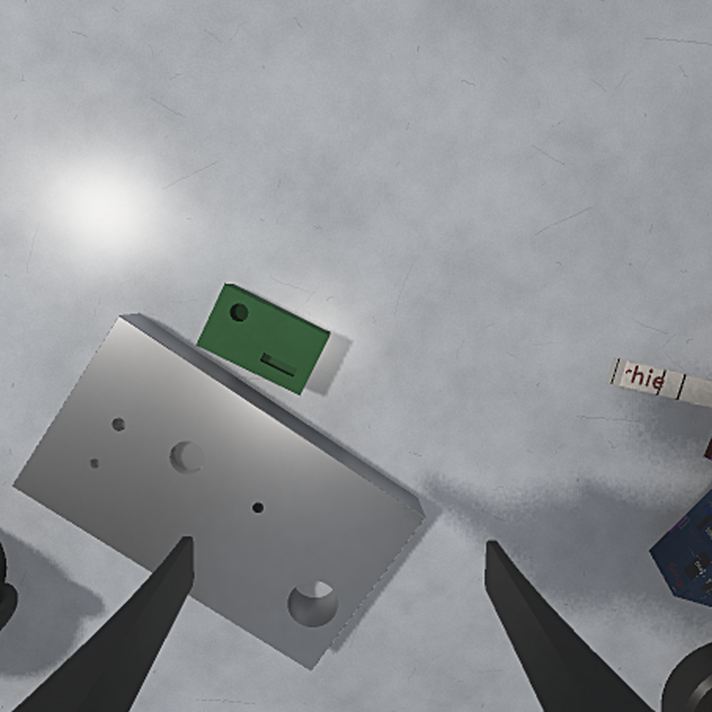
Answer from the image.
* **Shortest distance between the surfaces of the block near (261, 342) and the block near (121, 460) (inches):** 0.3
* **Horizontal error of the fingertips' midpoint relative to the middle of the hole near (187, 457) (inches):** 3.4
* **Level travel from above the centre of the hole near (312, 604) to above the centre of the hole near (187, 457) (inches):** 4.4
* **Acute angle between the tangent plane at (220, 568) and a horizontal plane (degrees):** 0
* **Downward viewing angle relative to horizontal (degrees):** 82
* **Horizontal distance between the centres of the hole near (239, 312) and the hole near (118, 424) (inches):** 3.6
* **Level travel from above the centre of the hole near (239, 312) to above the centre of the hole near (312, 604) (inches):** 6.9
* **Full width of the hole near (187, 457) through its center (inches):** 0.8
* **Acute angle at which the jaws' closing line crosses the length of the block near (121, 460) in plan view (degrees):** 34
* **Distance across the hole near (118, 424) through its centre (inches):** 0.3
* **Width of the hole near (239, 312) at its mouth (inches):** 0.4
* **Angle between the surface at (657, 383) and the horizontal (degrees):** 0
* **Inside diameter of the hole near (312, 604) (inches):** 1.2
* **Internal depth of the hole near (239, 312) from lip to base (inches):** 0.6
